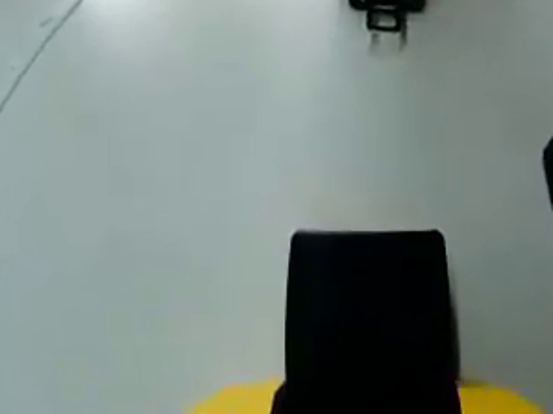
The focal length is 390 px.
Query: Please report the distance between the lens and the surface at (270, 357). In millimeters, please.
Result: I'd say 139 mm.
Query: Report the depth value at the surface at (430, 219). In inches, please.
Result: Somewhere near 6.0 in.
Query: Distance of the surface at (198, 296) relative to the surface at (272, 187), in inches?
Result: roughly 2.3 in
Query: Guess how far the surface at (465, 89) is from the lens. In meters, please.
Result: 0.183 m.
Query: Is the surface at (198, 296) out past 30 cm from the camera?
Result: no
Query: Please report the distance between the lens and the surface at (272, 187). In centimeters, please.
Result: Close to 17.6 cm.
